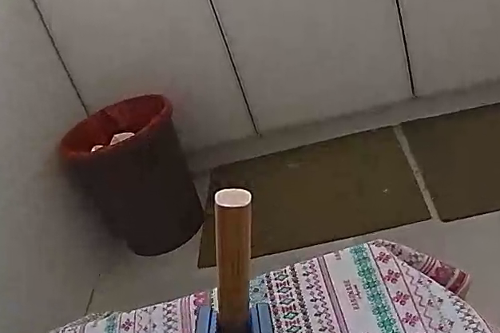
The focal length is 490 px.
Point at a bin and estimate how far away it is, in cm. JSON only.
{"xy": [138, 180], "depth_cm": 99.3}
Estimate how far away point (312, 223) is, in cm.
103.3
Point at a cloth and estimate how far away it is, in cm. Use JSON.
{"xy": [378, 310], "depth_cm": 48.1}
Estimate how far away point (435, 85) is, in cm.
111.6
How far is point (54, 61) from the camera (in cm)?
109.9
